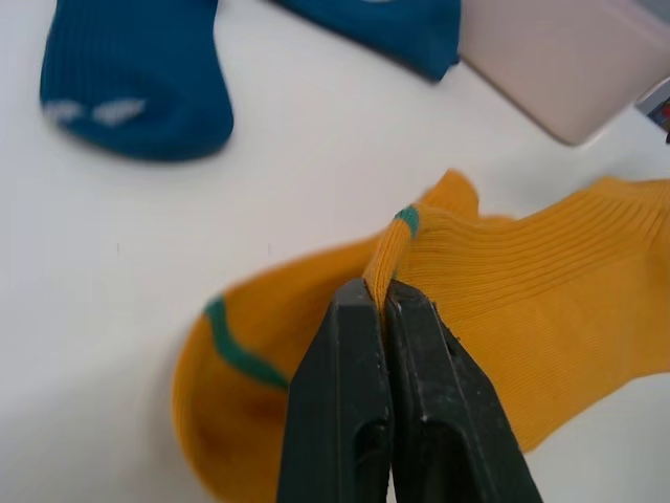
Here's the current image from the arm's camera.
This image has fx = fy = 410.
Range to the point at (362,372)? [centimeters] roughly 6.2cm
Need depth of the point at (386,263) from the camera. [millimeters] roughly 89mm
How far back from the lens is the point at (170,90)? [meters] roughly 0.187m
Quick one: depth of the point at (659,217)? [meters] roughly 0.165m
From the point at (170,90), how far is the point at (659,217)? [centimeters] roughly 21.7cm
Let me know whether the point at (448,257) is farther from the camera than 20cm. no
